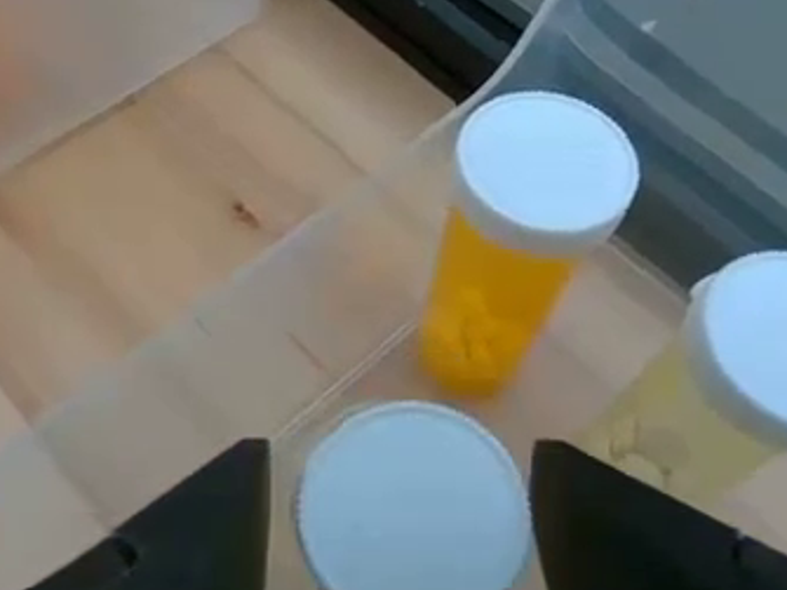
lateral/vertical alignment correction for the bottle near 778,372
Report lengths in centimeters.
Right 4.1 cm; up 2.1 cm
if the hand moves 2.1 cm straight ahead, does it still fall short of the round white cap near 548,168
Reply YES or NO.
NO
need to line the fingers up with the round white cap near 548,168, which way, left or right?
Right
For pointing straight at the round white cap near 548,168, is the needed shift up or down in the camera frame?
Up
